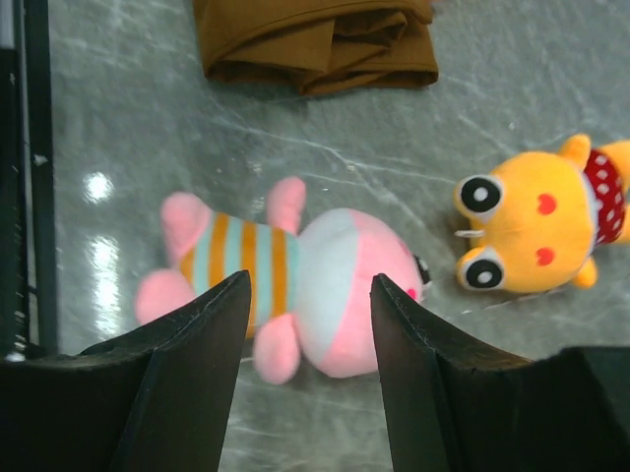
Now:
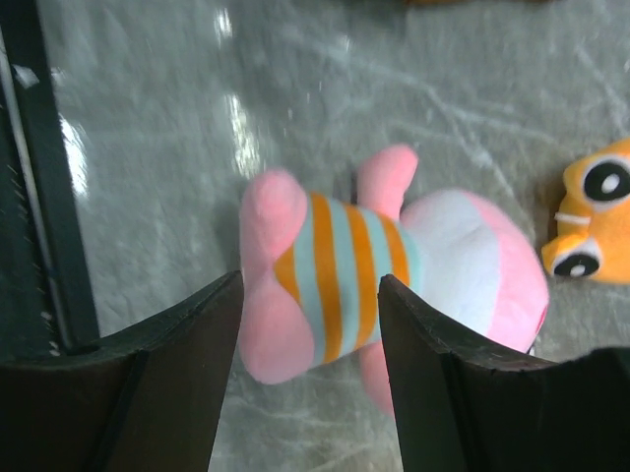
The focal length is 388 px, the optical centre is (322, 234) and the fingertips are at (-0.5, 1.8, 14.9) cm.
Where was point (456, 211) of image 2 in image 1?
[334, 220]
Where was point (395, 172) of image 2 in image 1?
[286, 196]
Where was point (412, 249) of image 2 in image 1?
[294, 249]
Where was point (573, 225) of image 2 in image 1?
[472, 239]
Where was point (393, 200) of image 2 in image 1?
[287, 217]
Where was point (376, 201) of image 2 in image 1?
[274, 219]
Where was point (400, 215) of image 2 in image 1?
[297, 231]
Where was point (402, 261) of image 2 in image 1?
[281, 256]
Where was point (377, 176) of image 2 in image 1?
[273, 201]
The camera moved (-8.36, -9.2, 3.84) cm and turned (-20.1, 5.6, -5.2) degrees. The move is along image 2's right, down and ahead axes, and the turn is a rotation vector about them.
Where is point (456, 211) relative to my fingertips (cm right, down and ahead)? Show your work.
Match in image 1: (334, 220)
Lens distortion: small
Without the rotation = (334, 220) rotated by (20.1, -5.6, 5.2) degrees = (303, 75)
Shift in x = 303 - 456 = -153 px
Pixels from centre = 303 - 322 = -19 px
Depth = (focal length · move right - pixels from centre · move ahead) / shift = (388 · (-8.36) - (-19) · 3.84) / (-153) = (-3243.68 - (-72.96)) / (-153) = -3170.72 / (-153) = 20.7 cm
Right of the camera = (x - centre x) · depth / focal length = (456 - 322) · 20.7 / 388 = 7.1 cm
Down from the camera = (y - centre y) · depth / focal length = (211 - 234) · 20.7 / 388 = -1.2 cm
Offset = (right, down, depth) - fingertips = (7.1, -1.2, 20.7) - (-0.5, 1.8, 14.9) = (7.6, -3.0, 5.8) cm
Between the fingers? no
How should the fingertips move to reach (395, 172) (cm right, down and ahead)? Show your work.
Match in image 1: (286, 196)
Lens distortion: small
Without the rotation = (286, 196) rotated by (20.1, -5.6, 5.2) degrees = (252, 40)
Shift in x = 252 - 395 = -143 px
Pixels from centre = 252 - 322 = -70 px
Depth = (focal length · move right - pixels from centre · move ahead) / shift = (388 · (-8.36) - (-70) · 3.84) / (-143) = (-3243.68 - (-268.8)) / (-143) = -2974.88 / (-143) = 20.8 cm
Right of the camera = (x - centre x) · depth / focal length = (395 - 322) · 20.8 / 388 = 3.9 cm
Down from the camera = (y - centre y) · depth / focal length = (172 - 234) · 20.8 / 388 = -3.3 cm
Offset = (right, down, depth) - fingertips = (3.9, -3.3, 20.8) - (-0.5, 1.8, 14.9) = (4.4, -5.1, 5.9) cm
Between the fingers? no
